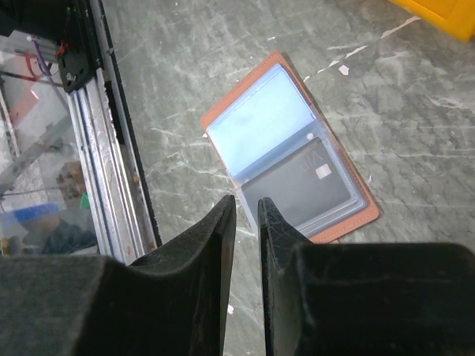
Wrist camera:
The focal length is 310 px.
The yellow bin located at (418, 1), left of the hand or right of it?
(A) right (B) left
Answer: A
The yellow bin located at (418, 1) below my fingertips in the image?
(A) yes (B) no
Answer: B
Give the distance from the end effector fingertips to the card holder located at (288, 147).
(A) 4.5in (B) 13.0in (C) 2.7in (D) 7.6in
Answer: A
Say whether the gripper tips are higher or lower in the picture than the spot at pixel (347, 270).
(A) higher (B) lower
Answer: A
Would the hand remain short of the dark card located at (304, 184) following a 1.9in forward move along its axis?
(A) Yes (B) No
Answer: A
